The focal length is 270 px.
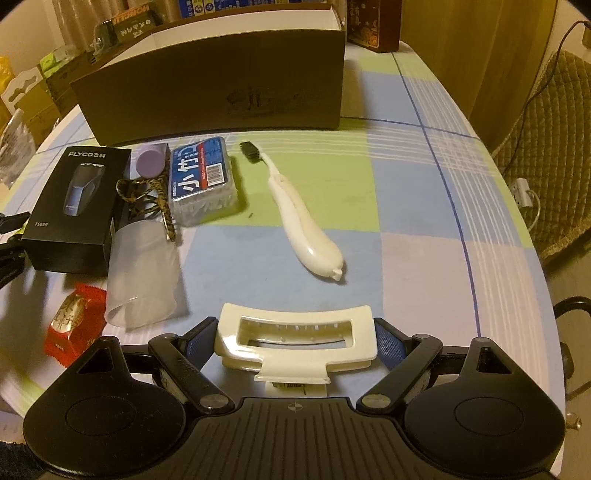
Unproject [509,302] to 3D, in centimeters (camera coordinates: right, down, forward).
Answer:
(16.7, 3.7, 16.5)

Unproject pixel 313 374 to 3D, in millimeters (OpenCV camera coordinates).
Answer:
(8, 51, 109)

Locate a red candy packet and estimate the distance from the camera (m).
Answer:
(72, 325), 0.142 m

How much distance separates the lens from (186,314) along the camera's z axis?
17.5 cm

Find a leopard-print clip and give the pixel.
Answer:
(148, 196)

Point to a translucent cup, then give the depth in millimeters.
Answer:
[144, 273], 170 millimeters

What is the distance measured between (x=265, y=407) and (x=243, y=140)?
280 millimetres

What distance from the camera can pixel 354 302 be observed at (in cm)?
17.6

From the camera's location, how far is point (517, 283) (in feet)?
0.57

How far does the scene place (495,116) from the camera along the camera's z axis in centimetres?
62.9

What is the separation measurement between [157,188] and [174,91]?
0.13m

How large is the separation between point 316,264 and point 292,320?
0.199 ft

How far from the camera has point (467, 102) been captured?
61.8 cm

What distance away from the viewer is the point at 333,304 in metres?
0.18

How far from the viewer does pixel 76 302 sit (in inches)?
6.05

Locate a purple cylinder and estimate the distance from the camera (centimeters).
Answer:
(150, 161), 20.8 centimeters

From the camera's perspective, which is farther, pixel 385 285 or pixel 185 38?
pixel 185 38

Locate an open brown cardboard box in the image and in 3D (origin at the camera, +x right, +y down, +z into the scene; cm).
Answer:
(207, 85), at (-9.1, -17.7, 23.9)

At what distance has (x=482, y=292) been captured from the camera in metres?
0.17

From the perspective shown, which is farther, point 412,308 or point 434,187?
point 434,187

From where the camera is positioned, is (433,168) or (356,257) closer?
(356,257)

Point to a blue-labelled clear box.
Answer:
[201, 181]

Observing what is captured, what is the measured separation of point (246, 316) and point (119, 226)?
16.1 centimetres
